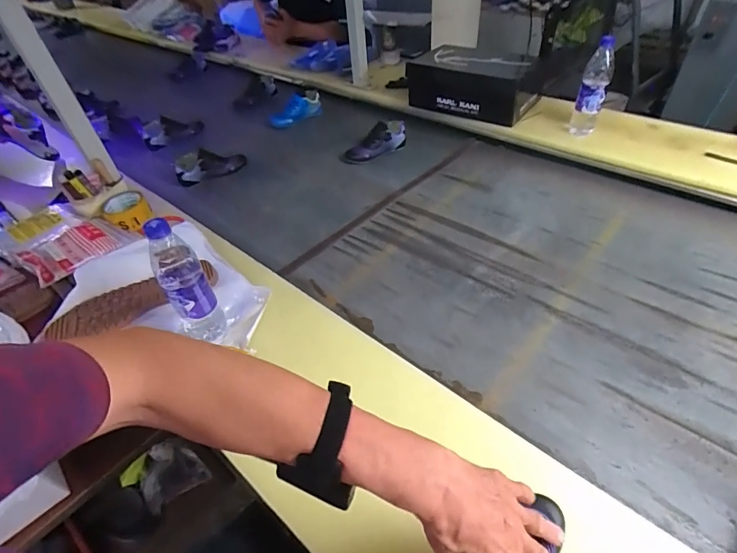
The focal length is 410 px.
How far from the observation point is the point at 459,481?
330 mm

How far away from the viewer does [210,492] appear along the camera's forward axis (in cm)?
113.1

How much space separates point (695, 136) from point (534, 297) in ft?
2.541

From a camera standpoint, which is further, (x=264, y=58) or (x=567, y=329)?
(x=264, y=58)

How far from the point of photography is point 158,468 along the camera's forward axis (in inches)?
42.39

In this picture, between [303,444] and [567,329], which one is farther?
[567,329]

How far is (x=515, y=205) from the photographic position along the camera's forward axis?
100.0 cm

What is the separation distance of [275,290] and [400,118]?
2.398 feet

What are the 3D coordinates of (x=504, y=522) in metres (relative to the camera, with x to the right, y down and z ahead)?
(0.115, 0.209, 0.351)

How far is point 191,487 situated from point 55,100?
38.45 inches

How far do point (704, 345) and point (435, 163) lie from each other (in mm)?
732

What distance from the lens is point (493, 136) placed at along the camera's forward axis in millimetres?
1217

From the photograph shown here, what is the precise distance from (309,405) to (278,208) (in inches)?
28.29

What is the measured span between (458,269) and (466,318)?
13.2 cm

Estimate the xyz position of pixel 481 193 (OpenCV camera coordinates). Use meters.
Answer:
(0.284, -0.207, 1.035)

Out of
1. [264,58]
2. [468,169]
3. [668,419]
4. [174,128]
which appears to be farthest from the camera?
[264,58]

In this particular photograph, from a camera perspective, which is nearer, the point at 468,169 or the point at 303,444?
the point at 303,444

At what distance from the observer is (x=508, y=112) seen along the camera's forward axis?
1209 millimetres

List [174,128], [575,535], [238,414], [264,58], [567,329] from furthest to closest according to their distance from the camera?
1. [264,58]
2. [174,128]
3. [567,329]
4. [575,535]
5. [238,414]

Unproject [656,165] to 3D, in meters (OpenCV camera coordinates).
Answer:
(0.754, -0.292, 1.083)

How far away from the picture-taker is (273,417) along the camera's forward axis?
12.09 inches

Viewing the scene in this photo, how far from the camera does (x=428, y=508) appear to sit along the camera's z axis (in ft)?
1.048

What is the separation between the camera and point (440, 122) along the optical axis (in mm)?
1260
